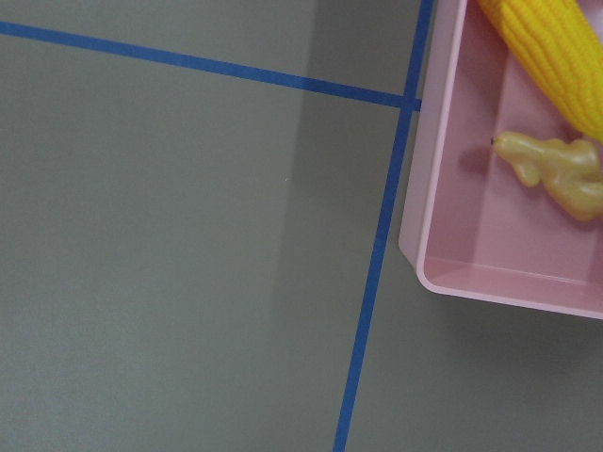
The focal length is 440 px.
What's the camera's distance to the point at (122, 252)? (Unit: cm)
36 centimetres
In this picture, how far from the camera is the point at (289, 20)? (Unit: cm)
35 centimetres
What distance separates the point at (411, 397) from the camera? (Unit: cm)
37 centimetres
i need the depth for the point at (233, 224)
(Unit: cm)
36 centimetres
Tell me the distance from the viewpoint to the point at (243, 47). (Unit: cm)
35 centimetres
